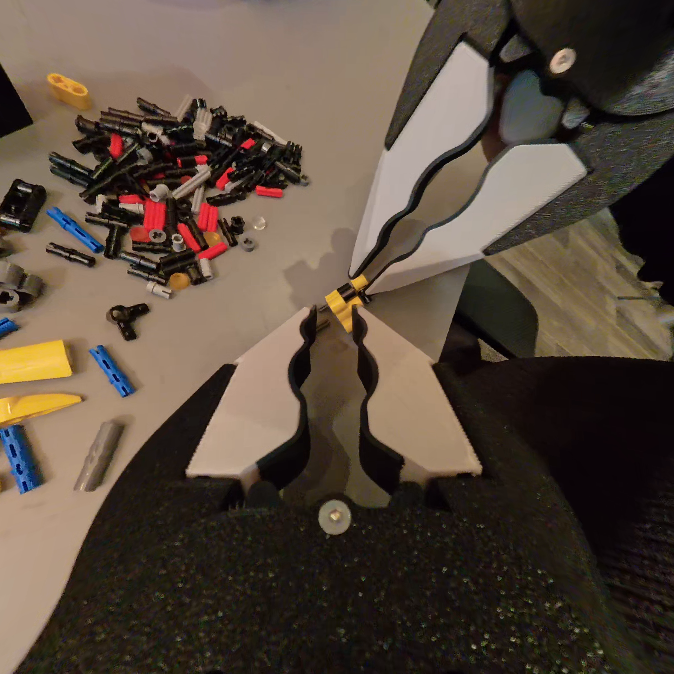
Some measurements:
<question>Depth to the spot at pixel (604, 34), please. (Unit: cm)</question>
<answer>8.3</answer>
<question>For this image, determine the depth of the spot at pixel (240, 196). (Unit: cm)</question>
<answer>16.6</answer>
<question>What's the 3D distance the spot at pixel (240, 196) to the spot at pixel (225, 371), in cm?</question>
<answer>12.1</answer>
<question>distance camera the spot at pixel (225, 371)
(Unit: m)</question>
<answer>0.091</answer>
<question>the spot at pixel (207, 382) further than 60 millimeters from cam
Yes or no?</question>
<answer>Yes.</answer>
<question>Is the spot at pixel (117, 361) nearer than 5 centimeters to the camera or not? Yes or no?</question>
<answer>No.</answer>
